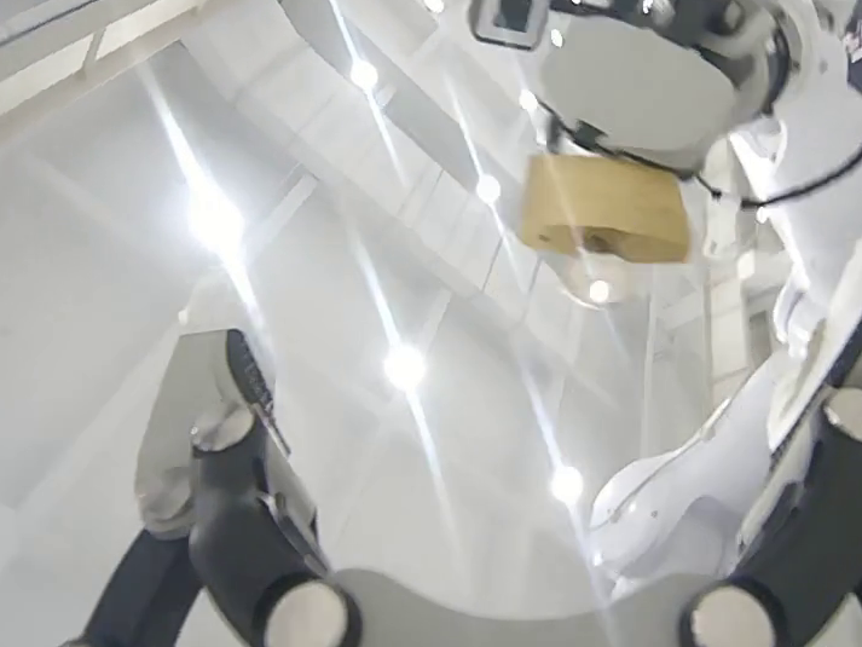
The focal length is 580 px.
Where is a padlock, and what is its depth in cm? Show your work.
Position in the image: (609, 209)
Edge pixels: (522, 199), (686, 217)
Apparent span = sqrt((686 - 522)**2 + (217 - 199)**2) = 165 px
True span ~ 4.6 cm
Distance from the camera = focal length * true span / apparent span = 580 * 4.6 / 165 = 16.2 cm
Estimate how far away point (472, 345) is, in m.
4.365
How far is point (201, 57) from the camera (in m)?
3.911
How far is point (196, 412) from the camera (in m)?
0.089
